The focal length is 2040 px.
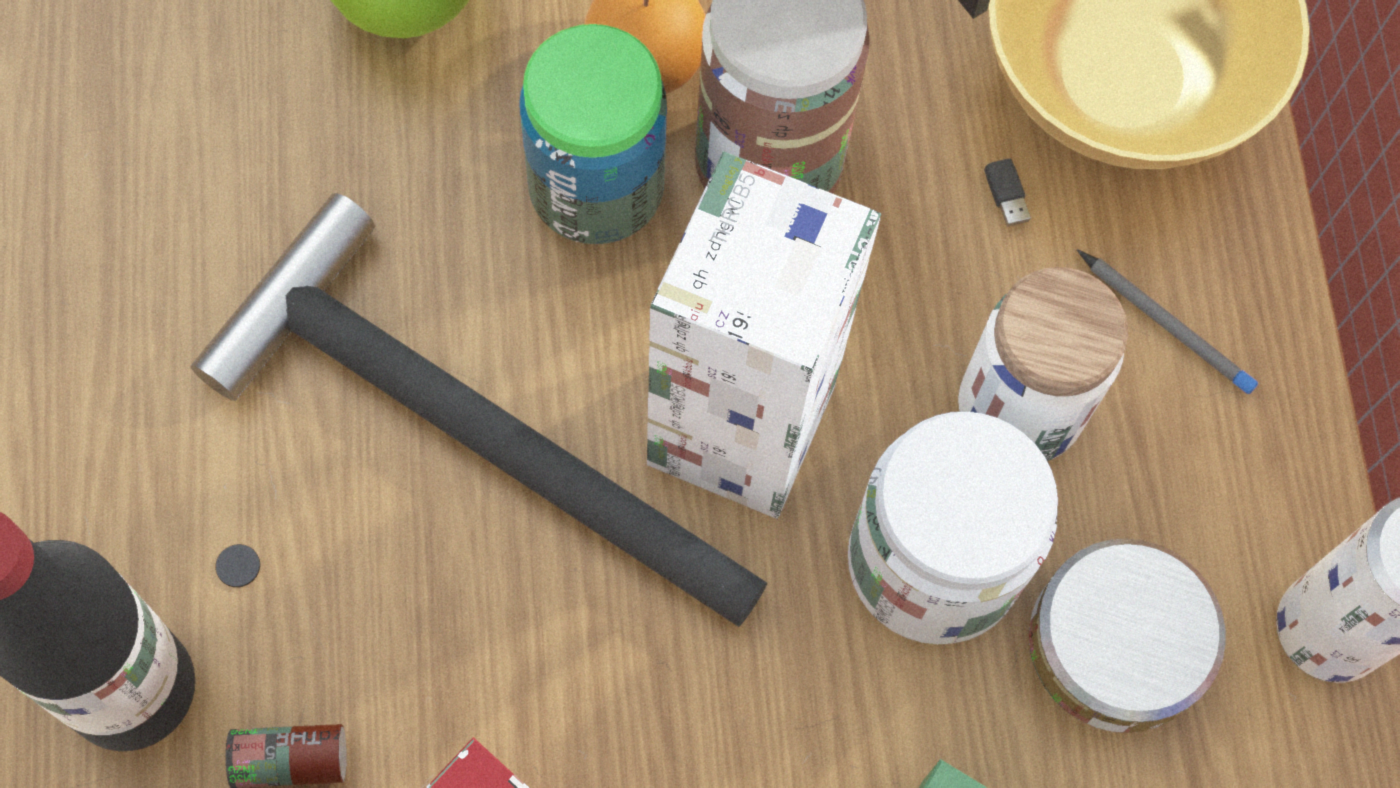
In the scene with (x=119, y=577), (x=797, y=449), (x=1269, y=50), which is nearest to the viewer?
(x=119, y=577)

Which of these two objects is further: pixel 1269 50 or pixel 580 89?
pixel 1269 50

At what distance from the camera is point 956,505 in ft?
2.840

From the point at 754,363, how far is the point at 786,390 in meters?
0.021

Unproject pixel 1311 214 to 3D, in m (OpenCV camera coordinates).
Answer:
(0.311, -0.091, 1.035)

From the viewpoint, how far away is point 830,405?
0.991 meters

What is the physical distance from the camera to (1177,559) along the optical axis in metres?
0.933

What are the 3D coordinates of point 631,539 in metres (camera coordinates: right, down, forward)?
(-0.032, 0.067, 0.941)

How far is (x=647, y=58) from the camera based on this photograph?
0.931 m

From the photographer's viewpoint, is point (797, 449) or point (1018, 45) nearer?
point (797, 449)

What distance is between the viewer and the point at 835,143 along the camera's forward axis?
0.958 meters

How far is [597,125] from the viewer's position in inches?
36.16

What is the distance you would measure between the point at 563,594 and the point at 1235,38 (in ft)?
1.468

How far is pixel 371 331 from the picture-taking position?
0.972 meters

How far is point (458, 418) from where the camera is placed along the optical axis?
957 millimetres

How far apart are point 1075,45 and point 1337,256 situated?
2.265ft

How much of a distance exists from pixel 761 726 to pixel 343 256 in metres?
0.303
